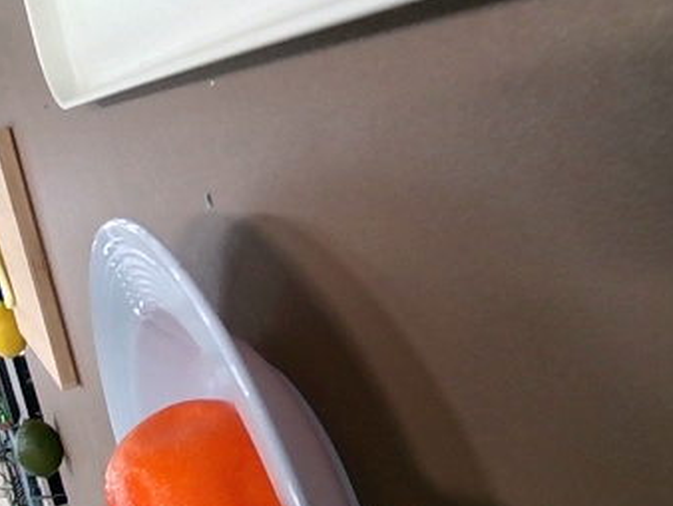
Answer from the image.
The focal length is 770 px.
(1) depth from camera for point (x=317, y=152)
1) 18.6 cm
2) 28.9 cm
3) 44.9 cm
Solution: 1) 18.6 cm
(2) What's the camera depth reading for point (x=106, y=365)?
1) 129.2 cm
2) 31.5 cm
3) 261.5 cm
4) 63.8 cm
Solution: 2) 31.5 cm
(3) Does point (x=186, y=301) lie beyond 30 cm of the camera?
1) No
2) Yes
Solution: 1) No
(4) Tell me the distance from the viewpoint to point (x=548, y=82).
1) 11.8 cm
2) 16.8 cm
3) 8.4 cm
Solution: 1) 11.8 cm
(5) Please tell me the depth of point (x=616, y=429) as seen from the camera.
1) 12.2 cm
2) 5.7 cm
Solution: 1) 12.2 cm
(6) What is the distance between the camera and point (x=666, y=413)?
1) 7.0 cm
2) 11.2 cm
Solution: 2) 11.2 cm
